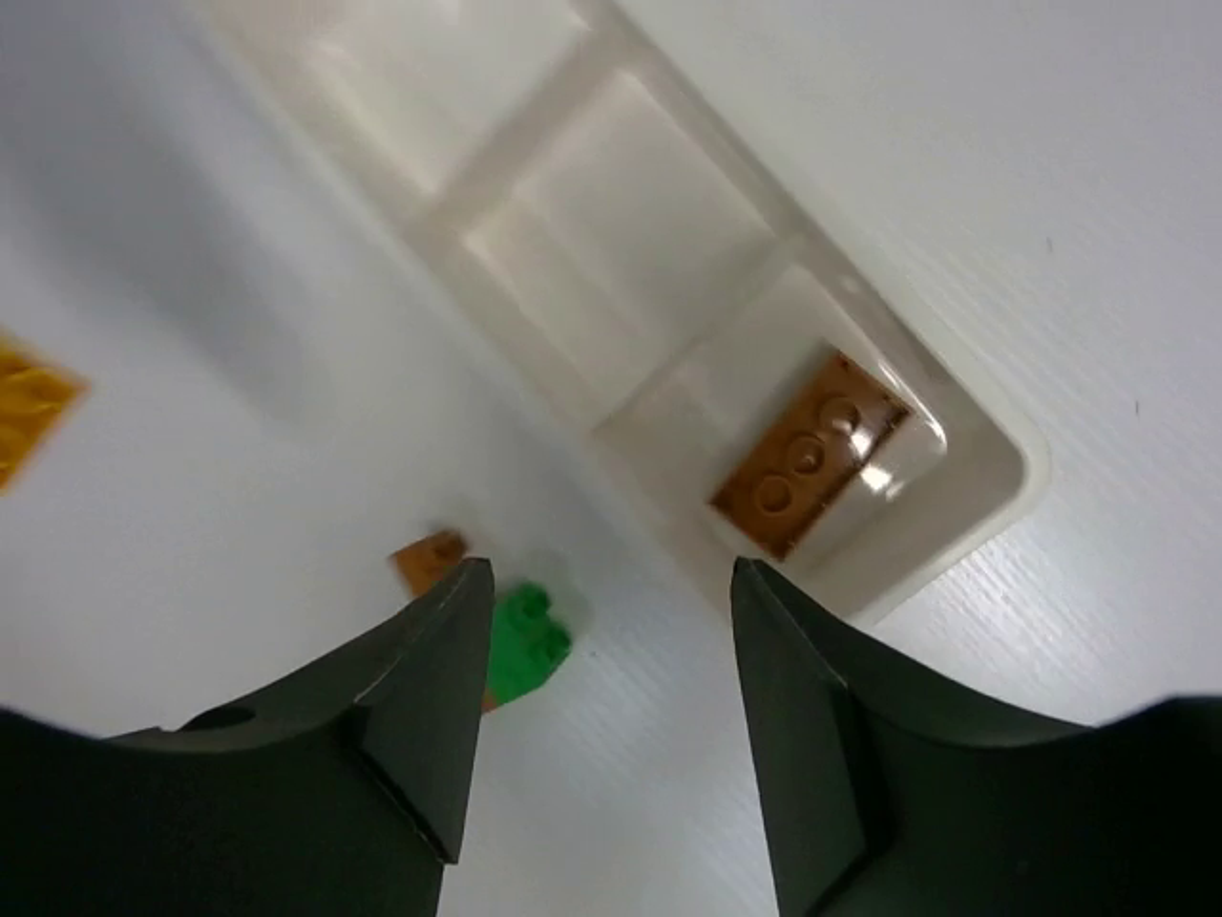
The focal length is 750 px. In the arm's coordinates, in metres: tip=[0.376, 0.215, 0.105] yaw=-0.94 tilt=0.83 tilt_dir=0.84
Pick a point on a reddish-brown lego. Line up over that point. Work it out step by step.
Reddish-brown lego: at (829, 430)
Where the gripper would land: (688, 512)
Error right in the image ~ 0.046 m
Error up in the image ~ 0.028 m
Image right, in the arm's axes = (cos(yaw), sin(yaw)) = (cos(-0.94), sin(-0.94)) = (0.590, -0.808)
Image up, in the arm's axes = (-sin(yaw), cos(yaw)) = (0.808, 0.590)
Move = error right * image right + error up * image up = 0.046 * (0.590, -0.808) + 0.028 * (0.808, 0.590) = (0.050, -0.021) m
Target = tip + move = (0.376, 0.215) + (0.050, -0.021) = (0.426, 0.194) m
Length of the move = sqrt(0.050**2 + (-0.021)**2) = 0.054 m
Already lined up (within 0.02 m)? 0.054 >= 0.02, so no
